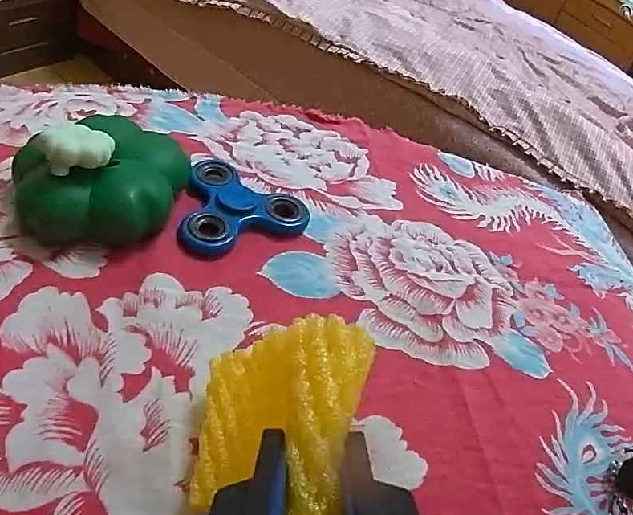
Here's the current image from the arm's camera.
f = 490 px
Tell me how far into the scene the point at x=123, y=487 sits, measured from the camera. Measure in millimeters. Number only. 146
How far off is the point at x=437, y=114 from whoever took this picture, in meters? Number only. 0.803
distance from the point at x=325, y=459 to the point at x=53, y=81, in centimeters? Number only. 163.7
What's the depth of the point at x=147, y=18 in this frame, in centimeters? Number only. 116.6
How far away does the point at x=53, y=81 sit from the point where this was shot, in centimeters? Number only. 136.2
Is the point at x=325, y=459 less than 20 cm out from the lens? yes
